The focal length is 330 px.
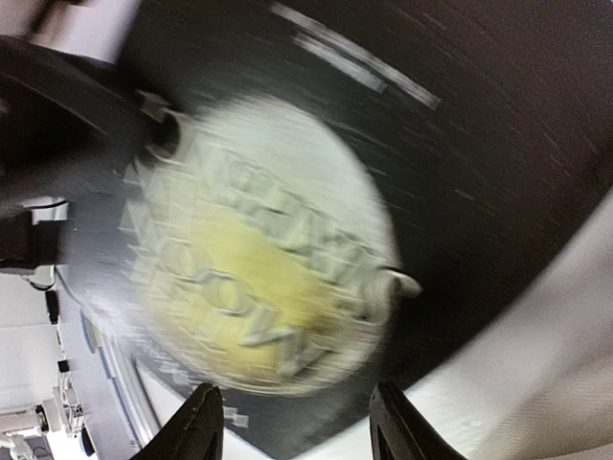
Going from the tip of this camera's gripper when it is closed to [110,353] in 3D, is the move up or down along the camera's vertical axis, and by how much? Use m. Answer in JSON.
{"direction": "down", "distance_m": 0.094}

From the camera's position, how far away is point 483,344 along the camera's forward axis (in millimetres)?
97

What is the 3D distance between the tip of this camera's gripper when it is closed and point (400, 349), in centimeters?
3.7

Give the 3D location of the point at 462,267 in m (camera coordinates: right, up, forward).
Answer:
(0.051, -0.012, 0.095)

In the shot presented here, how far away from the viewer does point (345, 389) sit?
0.115 metres

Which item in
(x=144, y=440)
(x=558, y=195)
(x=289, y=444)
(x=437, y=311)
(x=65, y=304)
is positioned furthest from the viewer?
(x=65, y=304)

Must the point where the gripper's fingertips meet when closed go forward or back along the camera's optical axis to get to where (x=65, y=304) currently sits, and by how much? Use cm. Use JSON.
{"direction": "forward", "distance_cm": 45.7}

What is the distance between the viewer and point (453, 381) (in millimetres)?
103

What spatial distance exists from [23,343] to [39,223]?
1.627 m

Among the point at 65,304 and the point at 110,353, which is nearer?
the point at 110,353

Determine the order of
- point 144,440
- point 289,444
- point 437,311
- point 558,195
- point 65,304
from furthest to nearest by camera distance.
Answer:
point 65,304 → point 144,440 → point 289,444 → point 437,311 → point 558,195

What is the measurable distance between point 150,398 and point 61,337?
582mm

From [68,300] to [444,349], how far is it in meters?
0.657

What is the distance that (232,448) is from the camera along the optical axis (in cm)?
18.7

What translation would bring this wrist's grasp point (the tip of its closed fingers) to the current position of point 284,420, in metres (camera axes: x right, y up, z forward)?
(-0.009, -0.029, 0.031)

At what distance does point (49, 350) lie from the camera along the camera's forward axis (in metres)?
1.434

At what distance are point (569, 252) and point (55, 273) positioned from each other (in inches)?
34.44

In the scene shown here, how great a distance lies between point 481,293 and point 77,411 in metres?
0.861

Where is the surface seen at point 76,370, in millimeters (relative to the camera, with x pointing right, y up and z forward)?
(-469, -293, 542)

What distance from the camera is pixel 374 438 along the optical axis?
0.092 m

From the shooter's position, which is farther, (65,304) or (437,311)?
(65,304)

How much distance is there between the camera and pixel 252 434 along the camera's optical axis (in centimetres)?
13.4

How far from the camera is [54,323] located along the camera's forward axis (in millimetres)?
623

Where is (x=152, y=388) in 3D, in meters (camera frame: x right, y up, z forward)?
(-0.143, -0.153, 0.275)

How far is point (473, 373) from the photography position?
0.098 m

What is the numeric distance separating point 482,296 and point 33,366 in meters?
2.195

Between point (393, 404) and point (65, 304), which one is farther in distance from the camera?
point (65, 304)
